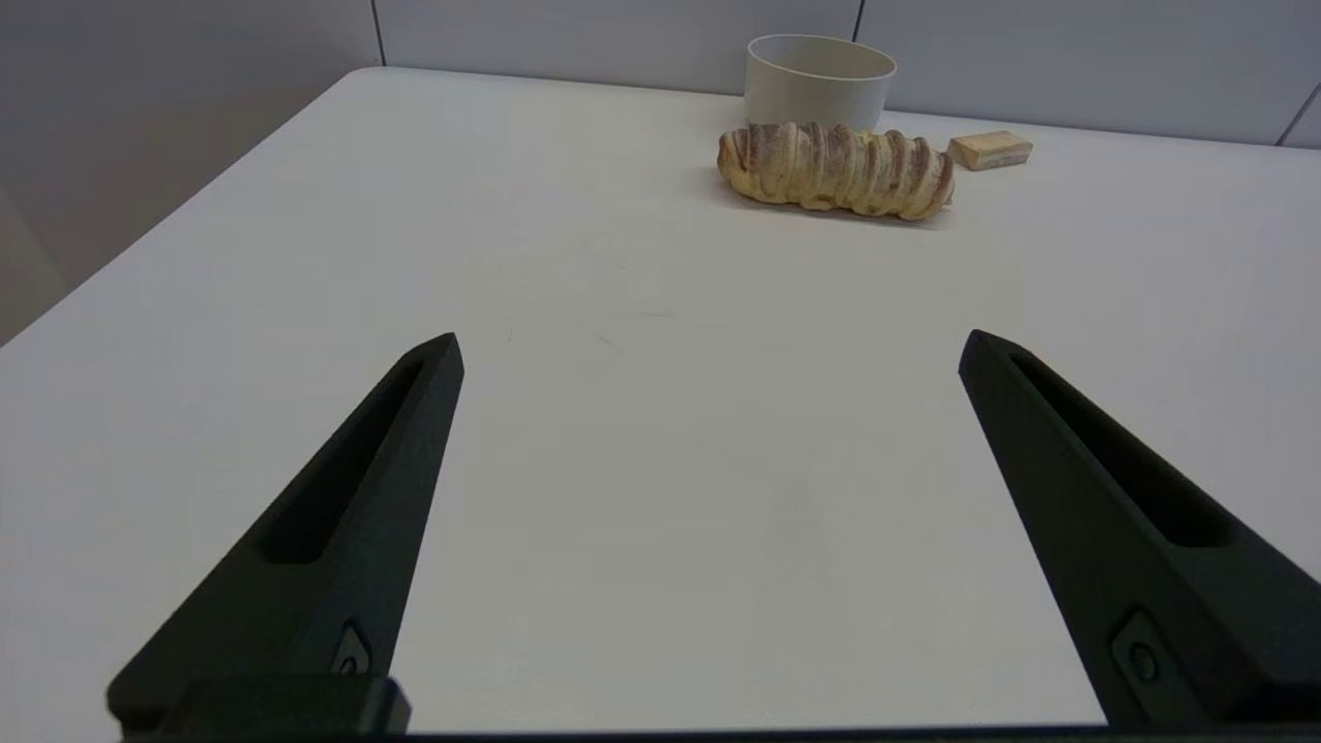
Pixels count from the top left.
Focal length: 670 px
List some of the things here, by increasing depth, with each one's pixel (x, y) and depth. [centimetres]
- brown striped bread: [810, 165], 41.1 cm
- white cup: [825, 81], 45.9 cm
- small wooden block: [979, 152], 49.4 cm

